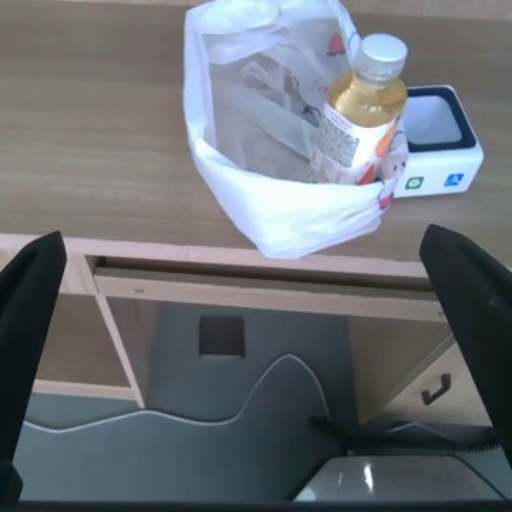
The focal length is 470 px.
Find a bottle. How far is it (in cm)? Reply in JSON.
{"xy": [366, 97], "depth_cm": 37.1}
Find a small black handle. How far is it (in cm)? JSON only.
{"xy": [430, 397], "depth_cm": 74.9}
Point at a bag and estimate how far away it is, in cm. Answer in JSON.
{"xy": [272, 49], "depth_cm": 56.4}
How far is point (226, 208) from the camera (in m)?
0.401
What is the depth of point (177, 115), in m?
0.553
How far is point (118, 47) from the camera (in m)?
0.632
